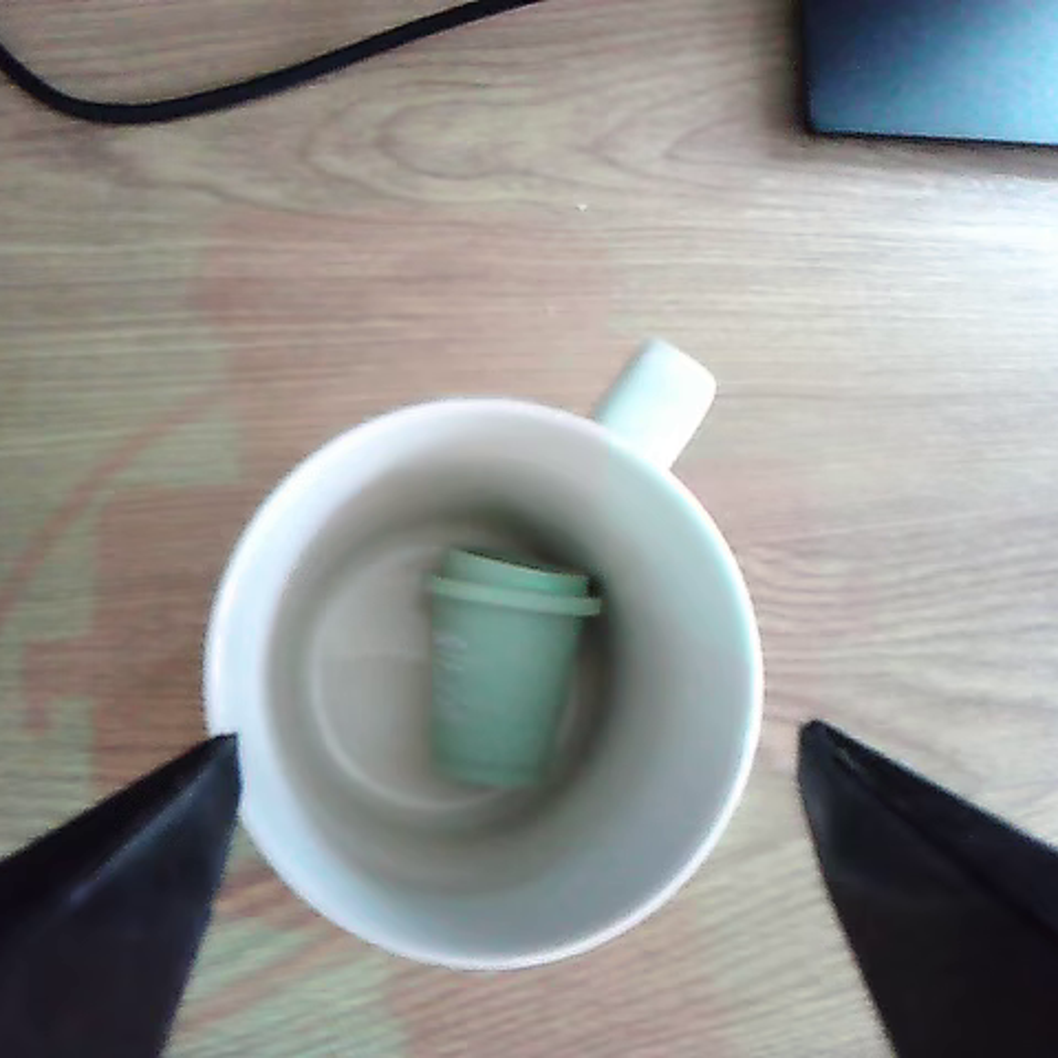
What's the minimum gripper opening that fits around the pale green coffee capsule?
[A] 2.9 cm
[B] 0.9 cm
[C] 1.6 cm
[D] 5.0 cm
[A]
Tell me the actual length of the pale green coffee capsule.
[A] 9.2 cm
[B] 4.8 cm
[B]
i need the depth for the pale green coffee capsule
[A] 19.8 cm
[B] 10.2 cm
[A]
